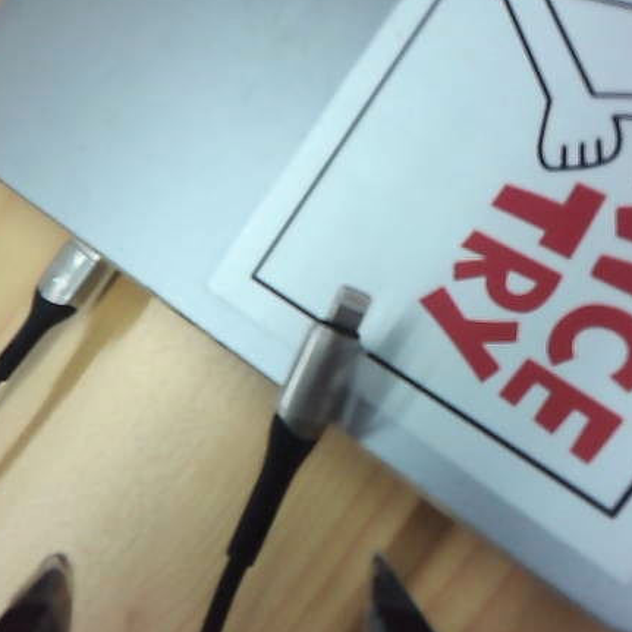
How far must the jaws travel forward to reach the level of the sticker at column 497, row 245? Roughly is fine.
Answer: I'd say 4 cm.
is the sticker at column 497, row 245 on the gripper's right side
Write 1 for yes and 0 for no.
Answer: 1
